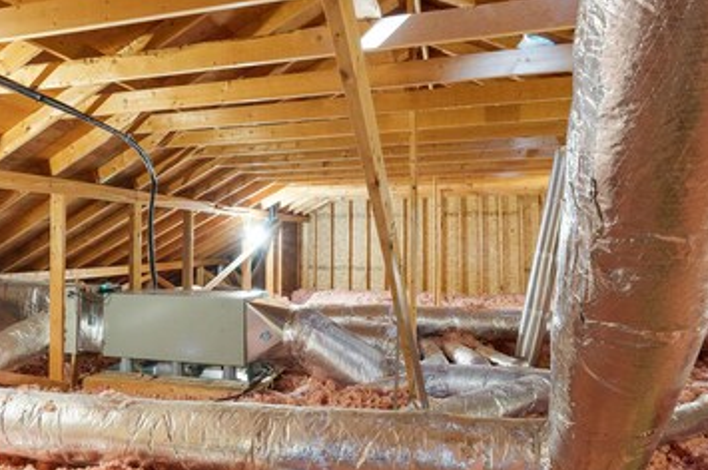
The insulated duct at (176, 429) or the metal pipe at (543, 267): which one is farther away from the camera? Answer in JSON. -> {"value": "metal pipe"}
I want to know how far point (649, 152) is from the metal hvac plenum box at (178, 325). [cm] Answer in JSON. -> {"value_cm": 294}
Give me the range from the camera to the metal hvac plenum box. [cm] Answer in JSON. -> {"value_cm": 370}
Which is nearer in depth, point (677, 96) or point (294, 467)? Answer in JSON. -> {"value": "point (677, 96)"}
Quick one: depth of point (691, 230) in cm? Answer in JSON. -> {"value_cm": 125}
